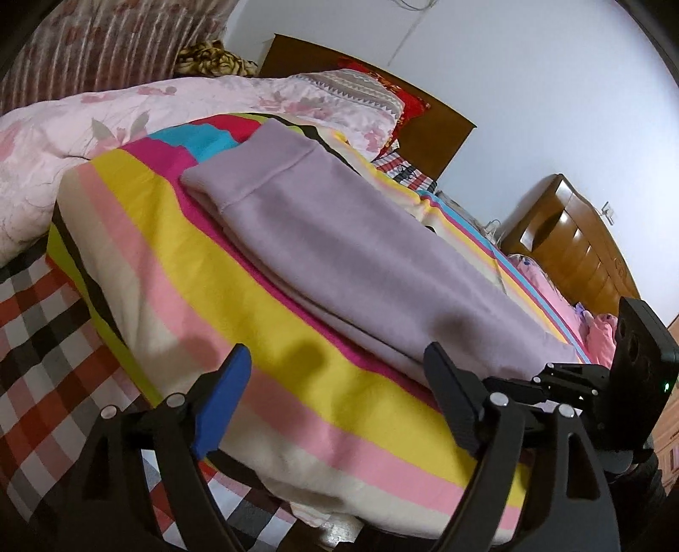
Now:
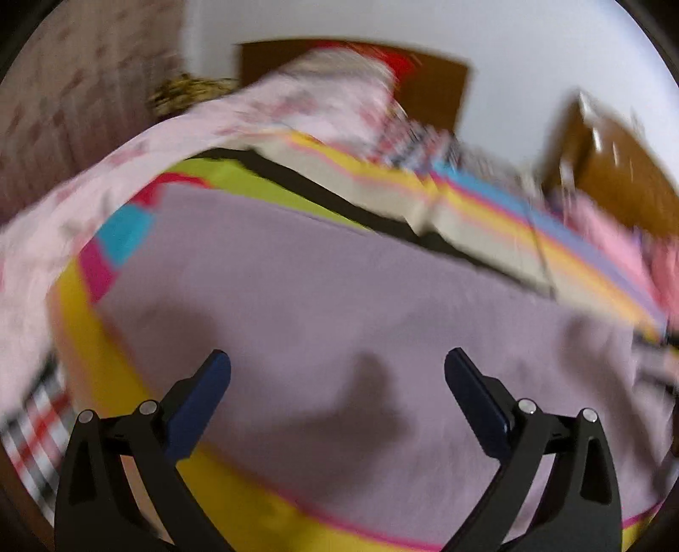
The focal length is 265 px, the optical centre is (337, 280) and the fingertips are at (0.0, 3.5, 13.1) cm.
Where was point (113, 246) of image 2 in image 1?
[192, 146]
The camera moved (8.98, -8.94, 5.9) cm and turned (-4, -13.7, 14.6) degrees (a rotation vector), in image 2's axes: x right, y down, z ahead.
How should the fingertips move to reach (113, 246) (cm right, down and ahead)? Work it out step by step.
Match in image 1: (192, 146)
Lens distortion: too large to triangulate
Depth by eye ≈ 19.5 cm
Right of the camera ≈ -22.7 cm
Down from the camera ≈ -3.5 cm
From the fingertips = (right, down, depth) − fingertips = (-22.7, -3.5, 19.5) − (0.0, 3.5, 13.1) = (-22.7, -7.0, 6.4) cm
Between the fingers? no
